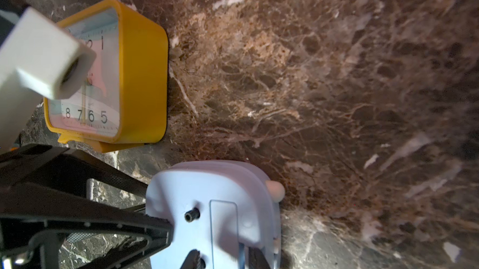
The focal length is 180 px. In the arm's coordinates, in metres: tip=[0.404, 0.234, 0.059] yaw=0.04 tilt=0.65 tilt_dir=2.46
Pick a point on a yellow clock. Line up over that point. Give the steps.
Yellow clock: pixel (138, 70)
Going straight down, the gripper lands at: (228, 252)
Offset right in the image ≈ -0.080 m
Offset up in the image ≈ 0.106 m
Image right, in the arm's axes = (cos(yaw), sin(yaw)) = (cos(0.04), sin(0.04)) = (0.999, 0.040)
Image up, in the arm's axes = (-sin(yaw), cos(yaw)) = (-0.040, 0.999)
Move = offset right × image right + offset up × image up = -0.080 × (0.999, 0.040) + 0.106 × (-0.040, 0.999) = (-0.084, 0.103) m
New position = tip + move = (0.404, 0.234) + (-0.084, 0.103) = (0.320, 0.337) m
Distance to move = √((-0.084)² + 0.103²) = 0.133 m
Already lined up (within 0.02 m)? 0.133 ≥ 0.02, so no
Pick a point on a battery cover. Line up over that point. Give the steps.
Battery cover: pixel (224, 225)
Going straight down, the gripper lands at: (228, 252)
Offset right in the image ≈ -0.002 m
Offset up in the image ≈ 0.014 m
Image right, in the arm's axes = (cos(yaw), sin(yaw)) = (cos(0.04), sin(0.04)) = (0.999, 0.040)
Image up, in the arm's axes = (-sin(yaw), cos(yaw)) = (-0.040, 0.999)
Move = offset right × image right + offset up × image up = -0.002 × (0.999, 0.040) + 0.014 × (-0.040, 0.999) = (-0.003, 0.014) m
New position = tip + move = (0.404, 0.234) + (-0.003, 0.014) = (0.401, 0.248) m
Distance to move = √((-0.003)² + 0.014²) = 0.014 m
Already lined up (within 0.02 m)? 0.014 < 0.02, so yes
